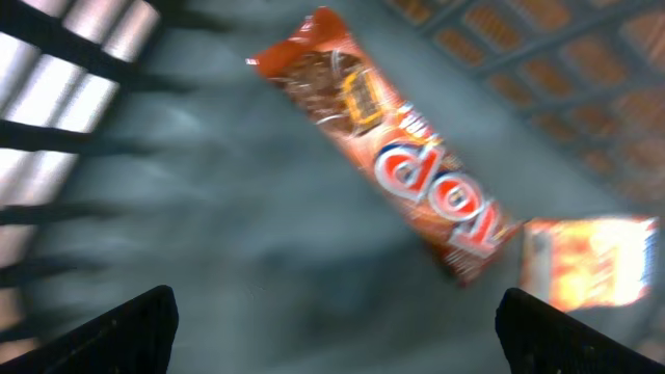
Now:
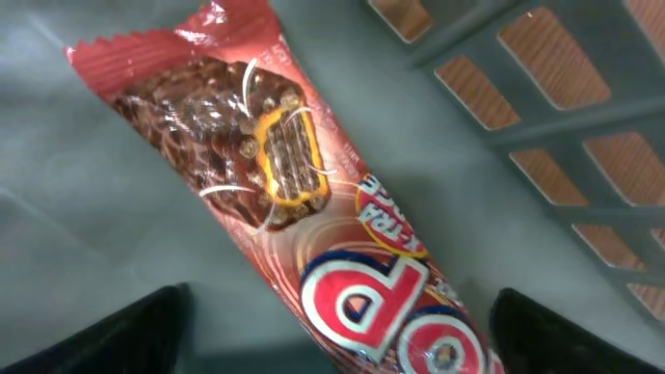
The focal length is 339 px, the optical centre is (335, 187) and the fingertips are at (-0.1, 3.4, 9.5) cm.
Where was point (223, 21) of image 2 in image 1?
[315, 29]
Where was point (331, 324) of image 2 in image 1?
[392, 184]
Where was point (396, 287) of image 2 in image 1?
[424, 162]
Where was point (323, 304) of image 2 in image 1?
[386, 174]
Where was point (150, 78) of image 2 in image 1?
[289, 68]
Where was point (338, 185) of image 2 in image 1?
[386, 110]
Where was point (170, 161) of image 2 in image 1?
[303, 108]
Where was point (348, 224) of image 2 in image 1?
[394, 130]
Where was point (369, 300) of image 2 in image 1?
[410, 170]
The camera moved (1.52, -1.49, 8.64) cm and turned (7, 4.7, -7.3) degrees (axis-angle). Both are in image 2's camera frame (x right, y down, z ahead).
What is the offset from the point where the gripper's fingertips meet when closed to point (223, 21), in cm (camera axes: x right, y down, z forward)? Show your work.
Match in image 1: (315, 29)
Lens distortion: small
Corrected for the turn = (315, 29) rotated by (-7, -4.7, 7.3) degrees = (305, 73)
Disparity in x = 305 - 223 = 82 px
Pixels from centre = 305 - 335 = -30 px
Depth = (focal length * move right - pixels from centre * move ahead) / disparity = (339 * 1.52 - (-30) * 8.64) / 82 = (515.28 - (-259.2)) / 82 = 774.48 / 82 = 9.4 cm
Right of the camera = (x - centre x) * depth / focal length = (223 - 335) * 9.4 / 339 = -3.1 cm
Down from the camera = (y - centre y) * depth / focal length = (21 - 187) * 9.4 / 339 = -4.6 cm
Offset = (right, down, depth) - fingertips = (-3.1, -4.6, 9.4) - (-0.1, 3.4, 9.5) = (-3.0, -8.0, -0.1) cm
Between the fingers? no
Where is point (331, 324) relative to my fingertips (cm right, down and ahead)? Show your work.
Match in image 1: (392, 184)
Lens distortion: small
Corrected for the turn = (392, 184) rotated by (-7, -4.7, 7.3) degrees = (361, 231)
Disparity in y = 231 - 324 = -93 px
Pixels from centre = 231 - 187 = 44 px
Depth = (focal length * move down - pixels from centre * move ahead) / disparity = (339 * (-1.49) - 44 * 8.64) / (-93) = (-505.11 - 380.16) / (-93) = -885.27 / (-93) = 9.5 cm
Right of the camera = (x - centre x) * depth / focal length = (331 - 335) * 9.5 / 339 = -0.1 cm
Down from the camera = (y - centre y) * depth / focal length = (324 - 187) * 9.5 / 339 = 3.8 cm
Offset = (right, down, depth) - fingertips = (-0.1, 3.8, 9.5) - (-0.1, 3.4, 9.5) = (0.0, 0.4, 0.0) cm
Between the fingers? yes
